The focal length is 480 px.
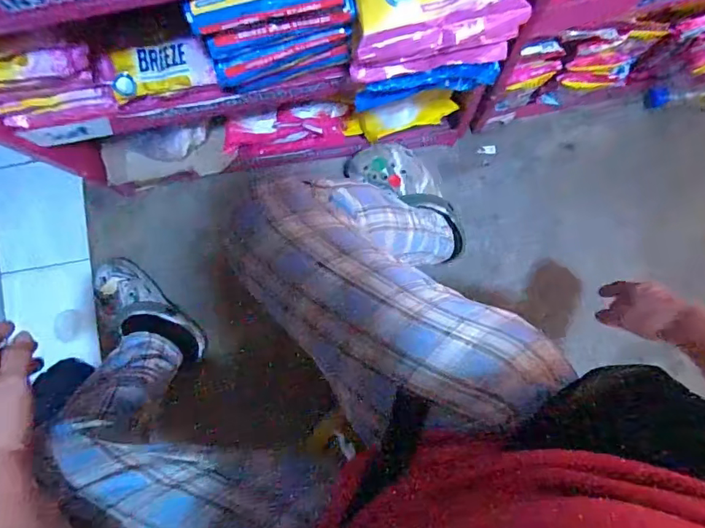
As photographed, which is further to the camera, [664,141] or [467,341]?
[664,141]

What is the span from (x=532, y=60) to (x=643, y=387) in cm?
48.7

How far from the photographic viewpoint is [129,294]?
0.80 metres

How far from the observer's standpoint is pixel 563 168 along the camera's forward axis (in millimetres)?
800

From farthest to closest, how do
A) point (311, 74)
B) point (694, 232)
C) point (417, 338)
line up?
point (694, 232) → point (311, 74) → point (417, 338)

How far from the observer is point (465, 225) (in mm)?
792

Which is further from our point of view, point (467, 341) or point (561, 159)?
point (561, 159)

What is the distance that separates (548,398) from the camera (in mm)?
365

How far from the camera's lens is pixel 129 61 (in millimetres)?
551

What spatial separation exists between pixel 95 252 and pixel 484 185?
0.69 m

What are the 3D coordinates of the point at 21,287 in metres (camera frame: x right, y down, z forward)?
(-0.588, 0.042, 0.856)

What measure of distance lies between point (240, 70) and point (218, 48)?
0.123 ft

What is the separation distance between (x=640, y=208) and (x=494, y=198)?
24.3 centimetres

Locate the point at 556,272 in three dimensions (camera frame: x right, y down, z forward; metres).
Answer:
(0.340, 0.014, 0.802)

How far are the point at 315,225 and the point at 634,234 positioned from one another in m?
0.62

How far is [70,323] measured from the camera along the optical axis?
0.85 metres

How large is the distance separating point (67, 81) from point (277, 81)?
0.737 feet

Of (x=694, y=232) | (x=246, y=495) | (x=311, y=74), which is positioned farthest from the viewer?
(x=694, y=232)

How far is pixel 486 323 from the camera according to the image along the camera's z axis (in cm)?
40.8

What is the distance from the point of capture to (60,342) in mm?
834

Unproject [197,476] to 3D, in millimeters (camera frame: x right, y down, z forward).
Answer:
(-141, 193, 439)

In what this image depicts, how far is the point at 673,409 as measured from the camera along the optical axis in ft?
1.12
